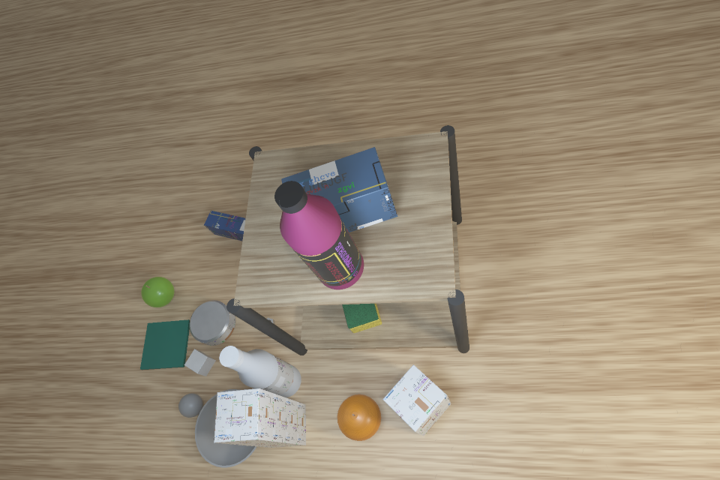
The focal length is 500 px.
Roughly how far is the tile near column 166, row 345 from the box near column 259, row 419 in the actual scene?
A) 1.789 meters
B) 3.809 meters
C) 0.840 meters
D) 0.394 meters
D

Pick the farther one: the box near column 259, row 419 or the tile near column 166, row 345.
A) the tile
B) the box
A

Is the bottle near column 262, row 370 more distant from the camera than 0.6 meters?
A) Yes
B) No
A

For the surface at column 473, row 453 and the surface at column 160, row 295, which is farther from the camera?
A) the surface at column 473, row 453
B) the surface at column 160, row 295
B

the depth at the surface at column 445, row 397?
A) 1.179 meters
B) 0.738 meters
B

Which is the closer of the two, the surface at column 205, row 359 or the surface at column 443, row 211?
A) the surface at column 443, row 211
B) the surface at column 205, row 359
A

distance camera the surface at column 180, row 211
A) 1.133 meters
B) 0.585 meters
A

